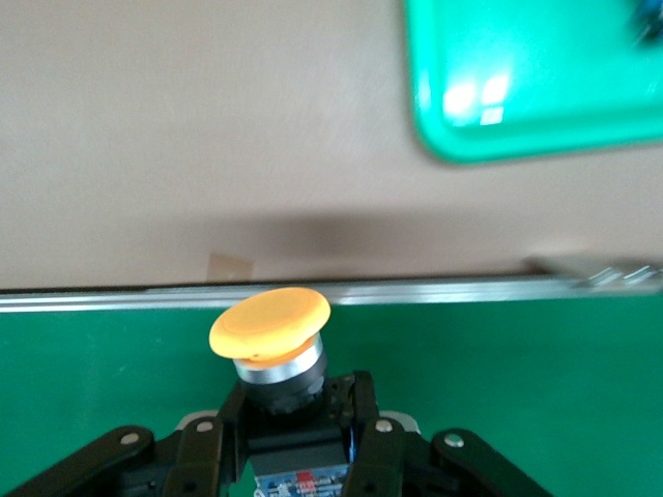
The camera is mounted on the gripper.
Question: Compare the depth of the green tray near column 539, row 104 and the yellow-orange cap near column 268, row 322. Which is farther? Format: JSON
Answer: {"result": "green tray"}

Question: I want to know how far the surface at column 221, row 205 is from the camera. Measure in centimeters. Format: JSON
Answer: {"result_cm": 25.5}

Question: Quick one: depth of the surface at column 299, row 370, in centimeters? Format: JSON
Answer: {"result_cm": 12.1}

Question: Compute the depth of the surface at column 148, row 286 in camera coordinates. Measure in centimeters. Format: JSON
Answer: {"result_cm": 27.0}

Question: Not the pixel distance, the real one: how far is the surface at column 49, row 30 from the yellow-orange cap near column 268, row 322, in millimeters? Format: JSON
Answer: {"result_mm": 246}

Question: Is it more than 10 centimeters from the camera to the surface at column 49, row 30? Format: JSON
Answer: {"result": true}

